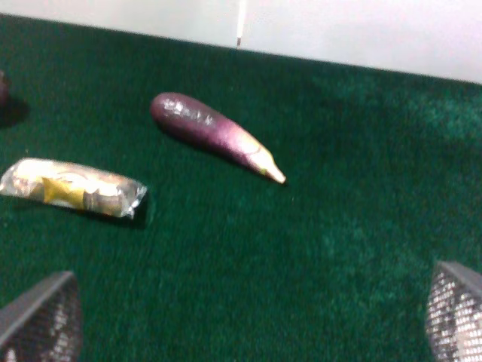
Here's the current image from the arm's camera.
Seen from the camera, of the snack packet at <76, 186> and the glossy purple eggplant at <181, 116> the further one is the glossy purple eggplant.
